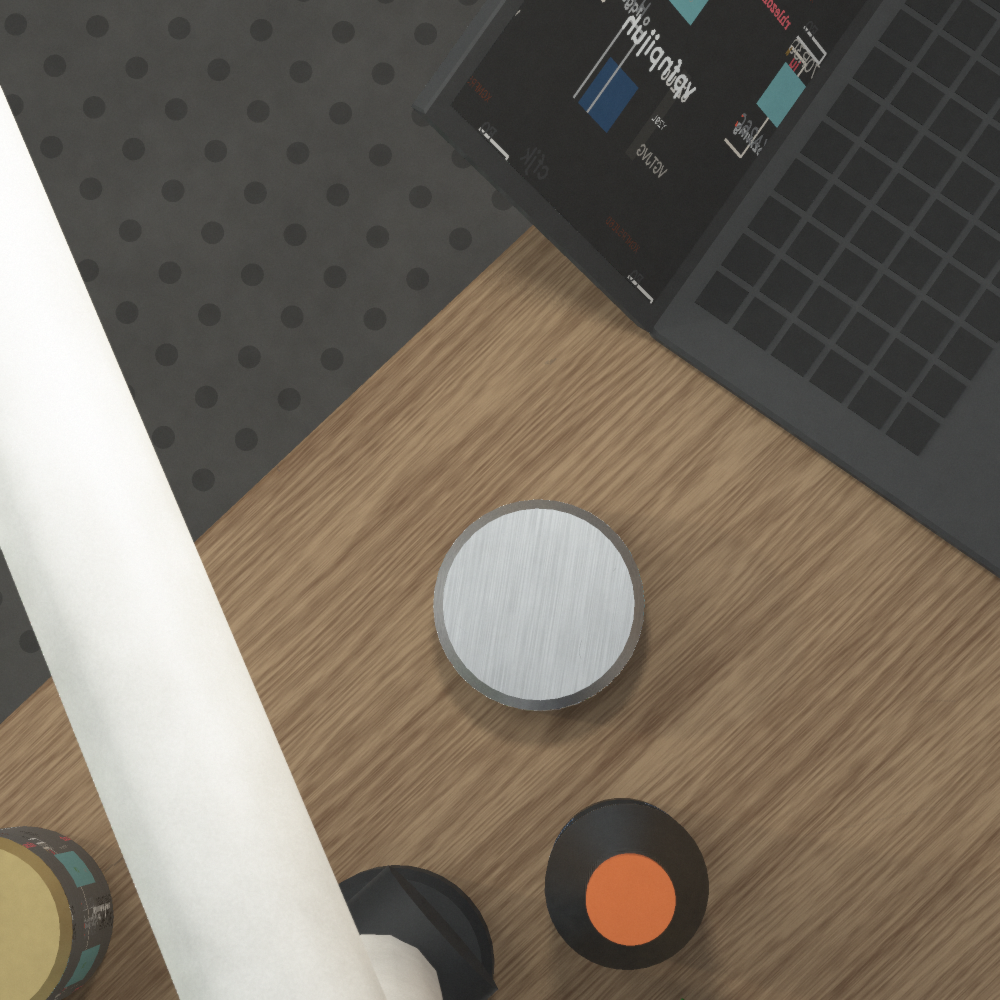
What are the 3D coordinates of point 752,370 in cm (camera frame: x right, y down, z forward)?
(10.4, -5.3, 125.4)

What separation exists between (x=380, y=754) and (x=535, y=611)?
0.305 ft

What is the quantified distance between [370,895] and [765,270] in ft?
1.048

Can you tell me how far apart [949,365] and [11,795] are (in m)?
0.424

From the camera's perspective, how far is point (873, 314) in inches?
49.41

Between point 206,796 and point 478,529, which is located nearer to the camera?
point 206,796

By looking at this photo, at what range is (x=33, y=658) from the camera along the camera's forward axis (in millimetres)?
2012

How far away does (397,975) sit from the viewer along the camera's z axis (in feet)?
3.326

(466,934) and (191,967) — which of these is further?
(466,934)

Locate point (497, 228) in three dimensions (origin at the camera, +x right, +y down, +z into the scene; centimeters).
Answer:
(-0.2, -18.0, 202.6)

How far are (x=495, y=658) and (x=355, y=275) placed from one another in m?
0.834

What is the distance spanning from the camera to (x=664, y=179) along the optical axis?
1219 mm

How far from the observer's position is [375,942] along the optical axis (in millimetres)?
1084

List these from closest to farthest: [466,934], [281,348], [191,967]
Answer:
[191,967]
[466,934]
[281,348]

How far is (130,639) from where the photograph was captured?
759mm

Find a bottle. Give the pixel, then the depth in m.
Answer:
(626,884), 1.022 m

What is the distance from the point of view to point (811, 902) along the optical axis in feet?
4.096

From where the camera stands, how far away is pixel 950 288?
1254 mm
